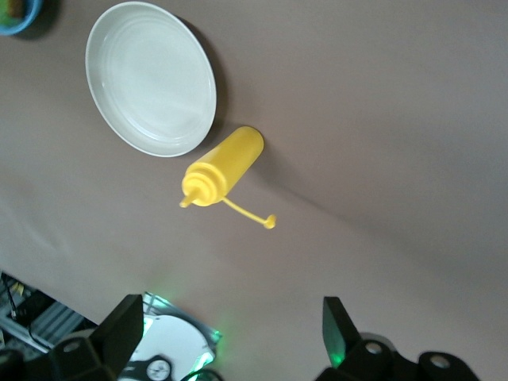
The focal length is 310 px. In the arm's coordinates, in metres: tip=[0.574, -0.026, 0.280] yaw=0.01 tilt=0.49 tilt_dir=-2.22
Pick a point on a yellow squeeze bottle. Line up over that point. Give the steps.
Yellow squeeze bottle: at (210, 178)
Going straight down, the gripper lands at: (311, 140)
Error right in the picture ≈ -0.075 m
Error up in the picture ≈ 0.003 m
Picture right, in the arm's axes = (cos(yaw), sin(yaw)) = (cos(0.01), sin(0.01)) = (1.000, 0.010)
Picture up, in the arm's axes = (-sin(yaw), cos(yaw)) = (-0.010, 1.000)
Move = error right × picture right + error up × picture up = -0.075 × (1.000, 0.010) + 0.003 × (-0.010, 1.000) = (-0.075, 0.002) m
New position = tip + move = (0.574, -0.026) + (-0.075, 0.002) = (0.499, -0.024) m
Length of the move = √((-0.075)² + 0.002²) = 0.075 m
Lined up before moving (within 0.02 m)? 0.075 ≥ 0.02, so no
